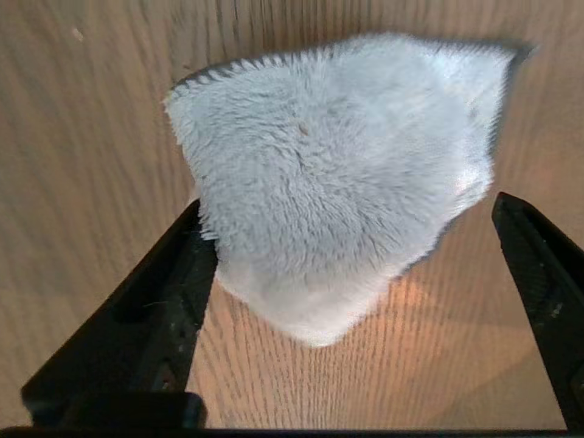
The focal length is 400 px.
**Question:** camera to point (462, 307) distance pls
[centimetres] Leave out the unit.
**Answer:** 25.7

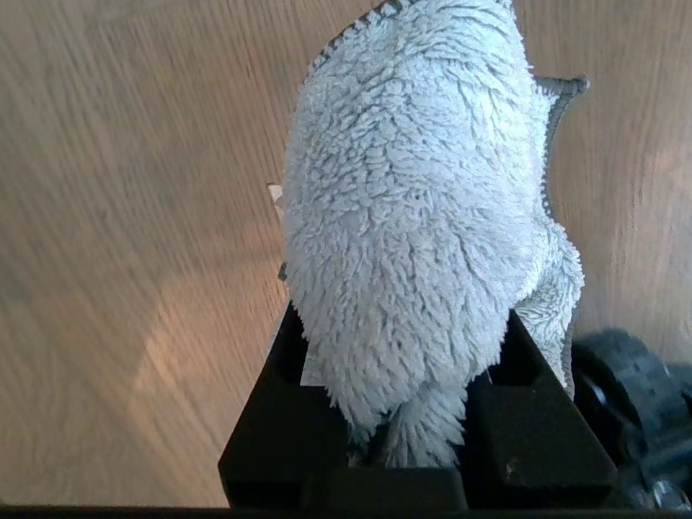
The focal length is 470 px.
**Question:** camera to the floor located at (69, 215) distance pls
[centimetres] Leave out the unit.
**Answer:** 33.7

